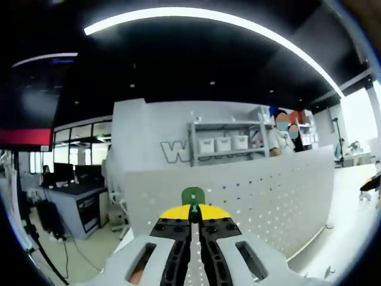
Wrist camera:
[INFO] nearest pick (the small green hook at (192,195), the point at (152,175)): the small green hook at (192,195)
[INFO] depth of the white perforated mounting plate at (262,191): 0.7 feet
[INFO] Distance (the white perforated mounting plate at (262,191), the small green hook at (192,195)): 0.5 feet
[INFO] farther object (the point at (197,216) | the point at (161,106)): the point at (161,106)
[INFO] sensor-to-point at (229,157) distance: 8.6 feet
